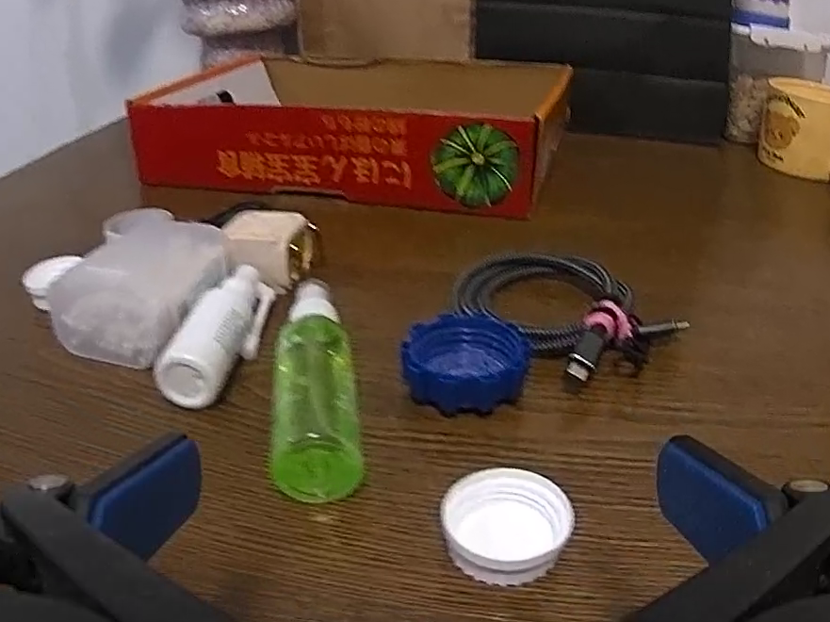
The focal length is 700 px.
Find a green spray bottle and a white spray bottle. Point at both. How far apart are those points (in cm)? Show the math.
Green spray bottle: pixel (317, 404), depth ≈ 24.6 cm
White spray bottle: pixel (207, 338), depth ≈ 29.1 cm
Offset across the image ≈ 5.9 cm
Depth offset = 29.1 − 24.6 = 4.5 cm
Total distance = √(offset across the image² + depth offset²) = √(5.9² + 4.5²) = 7.4 cm
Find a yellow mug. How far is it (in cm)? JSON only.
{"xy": [817, 141], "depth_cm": 56.4}
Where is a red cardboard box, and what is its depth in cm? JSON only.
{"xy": [334, 159], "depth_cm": 49.5}
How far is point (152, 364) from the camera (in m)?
0.313
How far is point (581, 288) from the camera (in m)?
0.388
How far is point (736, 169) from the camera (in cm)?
60.2
